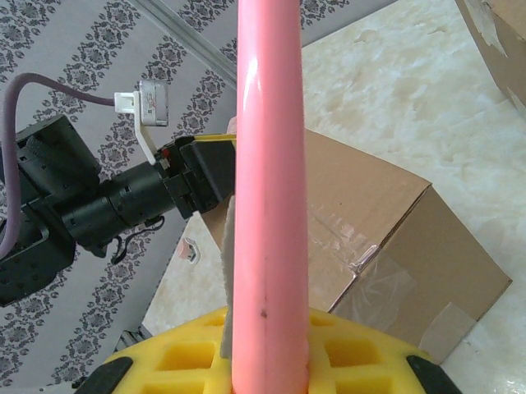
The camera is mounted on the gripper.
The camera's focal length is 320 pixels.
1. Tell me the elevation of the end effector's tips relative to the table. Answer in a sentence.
To bring its tips level with the table, the hand must descend 25.4 centimetres.
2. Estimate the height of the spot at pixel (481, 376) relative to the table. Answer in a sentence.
Measured up from the table, the spot at pixel (481, 376) is at 0.0 centimetres.
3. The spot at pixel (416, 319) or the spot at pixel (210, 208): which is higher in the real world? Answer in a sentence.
The one that's higher is the spot at pixel (210, 208).
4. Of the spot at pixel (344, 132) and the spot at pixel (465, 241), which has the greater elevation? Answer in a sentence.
The one that's higher is the spot at pixel (465, 241).
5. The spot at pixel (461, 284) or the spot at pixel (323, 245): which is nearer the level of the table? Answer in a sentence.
Of the spot at pixel (461, 284) and the spot at pixel (323, 245), the spot at pixel (461, 284) is lower.
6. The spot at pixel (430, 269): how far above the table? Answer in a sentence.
Relative to the table, the height of the spot at pixel (430, 269) is 11.3 centimetres.
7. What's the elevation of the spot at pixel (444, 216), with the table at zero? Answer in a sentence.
The spot at pixel (444, 216) is 13.5 centimetres above the table.
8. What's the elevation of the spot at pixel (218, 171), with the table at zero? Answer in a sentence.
Measured up from the table, the spot at pixel (218, 171) is at 19.9 centimetres.
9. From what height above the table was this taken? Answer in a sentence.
The camera is 32.1 centimetres above the table.
